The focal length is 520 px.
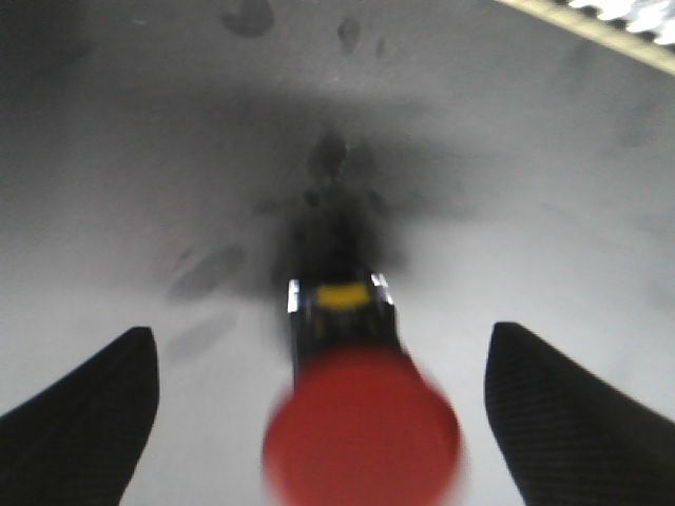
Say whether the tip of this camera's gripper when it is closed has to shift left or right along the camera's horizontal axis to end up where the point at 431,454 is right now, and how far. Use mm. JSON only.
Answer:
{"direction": "right", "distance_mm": 21}

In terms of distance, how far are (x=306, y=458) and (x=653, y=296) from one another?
5.65 inches

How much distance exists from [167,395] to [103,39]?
119mm

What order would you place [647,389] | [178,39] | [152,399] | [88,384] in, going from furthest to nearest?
[647,389] → [178,39] → [152,399] → [88,384]

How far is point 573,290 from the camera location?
0.181 m

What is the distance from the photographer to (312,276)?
6.96 inches

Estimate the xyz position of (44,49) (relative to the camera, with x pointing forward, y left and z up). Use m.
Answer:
(0.163, 0.087, 0.056)

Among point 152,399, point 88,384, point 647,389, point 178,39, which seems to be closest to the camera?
point 88,384

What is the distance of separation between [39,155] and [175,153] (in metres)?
0.043

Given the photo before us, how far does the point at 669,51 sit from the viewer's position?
0.536ft

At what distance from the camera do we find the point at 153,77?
16.5 cm

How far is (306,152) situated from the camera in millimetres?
171

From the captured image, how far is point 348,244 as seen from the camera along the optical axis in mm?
176

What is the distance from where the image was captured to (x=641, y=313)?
0.183 m

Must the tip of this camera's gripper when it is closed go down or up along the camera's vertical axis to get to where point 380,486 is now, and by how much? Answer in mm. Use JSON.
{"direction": "down", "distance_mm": 21}

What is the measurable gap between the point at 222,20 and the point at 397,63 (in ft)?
0.186

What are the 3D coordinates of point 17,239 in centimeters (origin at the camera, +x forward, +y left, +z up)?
(17.1, 10.0, -0.3)

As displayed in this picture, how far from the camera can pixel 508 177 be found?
0.572 feet

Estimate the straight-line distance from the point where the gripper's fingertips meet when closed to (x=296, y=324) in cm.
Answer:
2.3

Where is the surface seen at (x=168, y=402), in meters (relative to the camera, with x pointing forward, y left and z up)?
(0.182, 0.054, -0.060)

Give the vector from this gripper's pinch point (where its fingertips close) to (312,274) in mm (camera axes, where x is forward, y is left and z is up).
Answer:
(56, 4, 15)

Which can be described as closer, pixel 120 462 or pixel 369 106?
pixel 120 462

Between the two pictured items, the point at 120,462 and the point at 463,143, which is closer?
the point at 120,462

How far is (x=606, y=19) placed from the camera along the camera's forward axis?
159mm

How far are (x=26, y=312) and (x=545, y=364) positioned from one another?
0.524 feet

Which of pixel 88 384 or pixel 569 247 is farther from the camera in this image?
pixel 569 247
